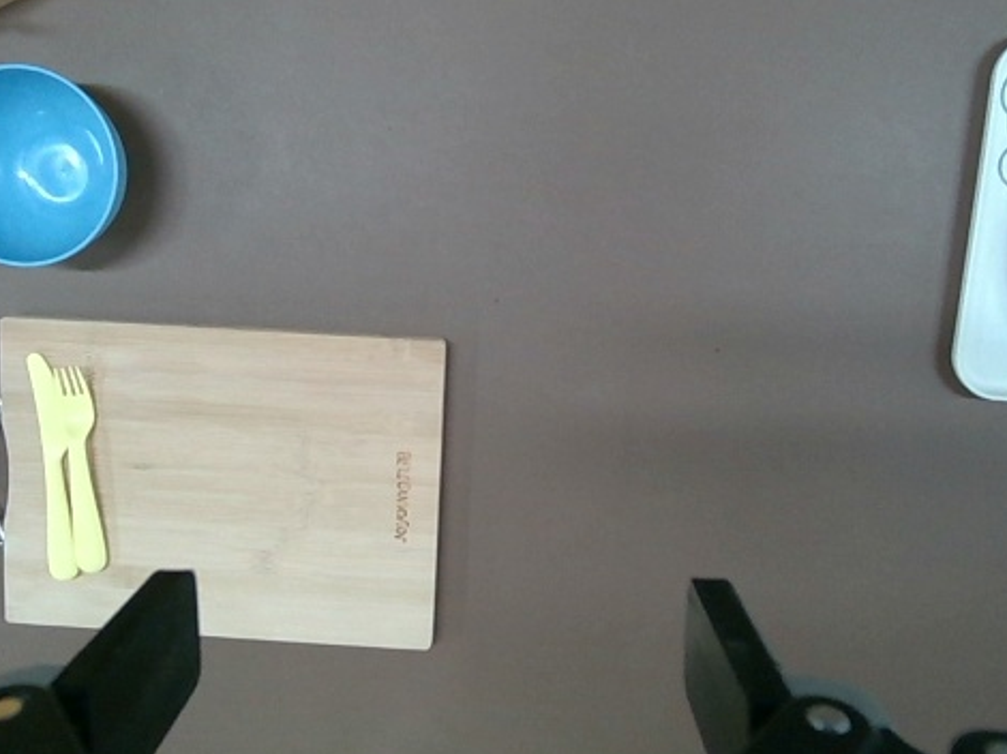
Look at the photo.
Side to side, the width of the cutting board is about 12.7 in.
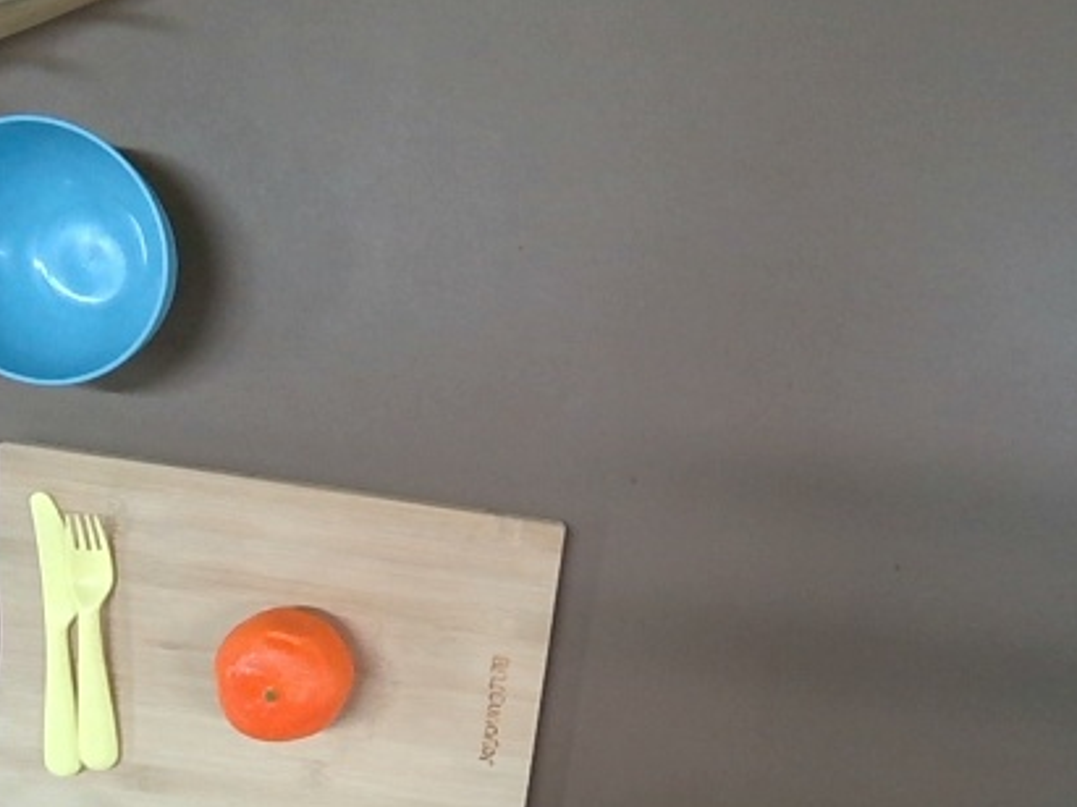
Side to side, the width of the orange located at [284, 669] is about 2.9 in.
